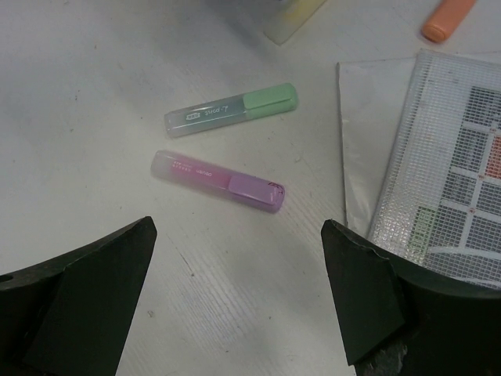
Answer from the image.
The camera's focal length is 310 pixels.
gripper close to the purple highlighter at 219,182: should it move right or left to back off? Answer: Right
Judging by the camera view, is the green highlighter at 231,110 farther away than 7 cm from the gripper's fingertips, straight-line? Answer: Yes
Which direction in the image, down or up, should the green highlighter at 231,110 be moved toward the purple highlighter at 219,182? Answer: Down
